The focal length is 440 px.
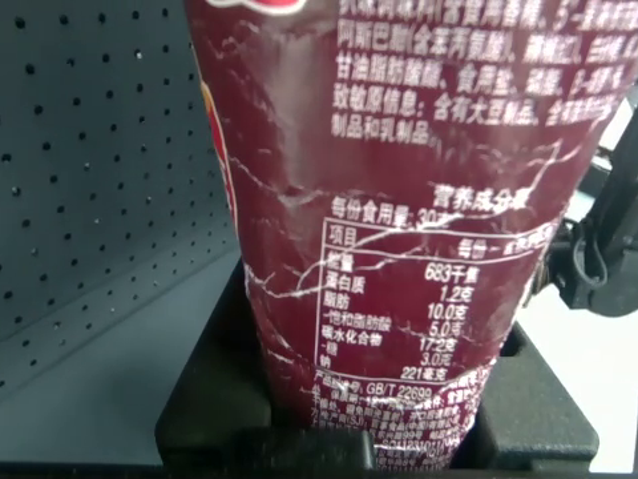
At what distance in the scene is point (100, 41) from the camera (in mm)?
294

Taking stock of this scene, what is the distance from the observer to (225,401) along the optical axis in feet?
0.240

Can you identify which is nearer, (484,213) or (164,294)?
(484,213)

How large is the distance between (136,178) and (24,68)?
0.117 m

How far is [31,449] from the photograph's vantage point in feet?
1.025

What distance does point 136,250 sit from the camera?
0.397 meters

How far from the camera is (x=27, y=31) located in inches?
10.02

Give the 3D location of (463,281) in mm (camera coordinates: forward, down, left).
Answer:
(55, 5, -18)

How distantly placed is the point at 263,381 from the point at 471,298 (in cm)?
4.0

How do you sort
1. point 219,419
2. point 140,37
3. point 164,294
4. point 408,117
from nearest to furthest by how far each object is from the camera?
point 408,117
point 219,419
point 140,37
point 164,294

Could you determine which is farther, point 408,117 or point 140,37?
point 140,37

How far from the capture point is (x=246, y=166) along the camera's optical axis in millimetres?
54

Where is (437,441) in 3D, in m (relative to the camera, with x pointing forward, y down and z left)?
(0.071, 0.033, -0.019)

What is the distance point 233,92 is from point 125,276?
15.31 inches

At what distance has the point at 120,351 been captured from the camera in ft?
1.291

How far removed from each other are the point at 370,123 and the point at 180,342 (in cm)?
40.5

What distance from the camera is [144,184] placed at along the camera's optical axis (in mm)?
373

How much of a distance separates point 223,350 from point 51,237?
0.299 metres

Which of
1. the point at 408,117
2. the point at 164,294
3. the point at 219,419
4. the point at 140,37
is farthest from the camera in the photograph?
the point at 164,294

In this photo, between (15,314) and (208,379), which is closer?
(208,379)

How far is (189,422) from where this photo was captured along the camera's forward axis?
0.069 meters

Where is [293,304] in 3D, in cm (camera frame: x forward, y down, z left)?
(6.2, 0.9, 0.4)
